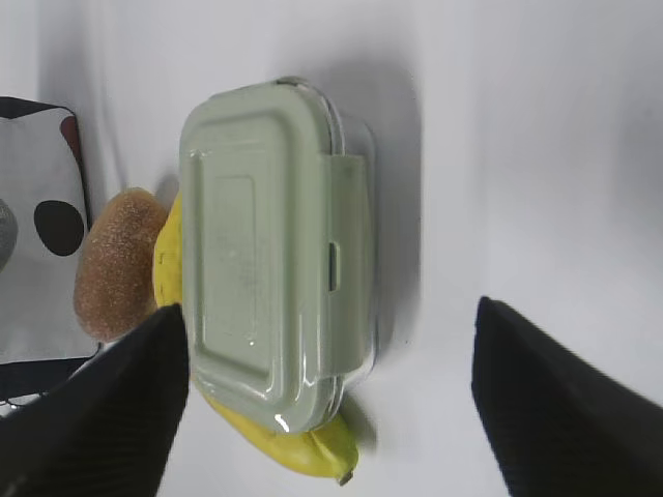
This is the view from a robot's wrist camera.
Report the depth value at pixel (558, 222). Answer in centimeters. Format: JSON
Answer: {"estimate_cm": 18.4}
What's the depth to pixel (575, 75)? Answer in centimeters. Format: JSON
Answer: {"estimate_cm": 17.8}
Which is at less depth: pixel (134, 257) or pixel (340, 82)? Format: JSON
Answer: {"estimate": "pixel (340, 82)"}
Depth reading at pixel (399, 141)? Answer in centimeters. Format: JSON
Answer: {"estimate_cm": 23.2}
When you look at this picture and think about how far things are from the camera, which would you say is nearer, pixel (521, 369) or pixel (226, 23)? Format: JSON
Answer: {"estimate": "pixel (521, 369)"}
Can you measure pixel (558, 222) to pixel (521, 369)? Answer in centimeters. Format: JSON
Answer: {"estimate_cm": 10.5}
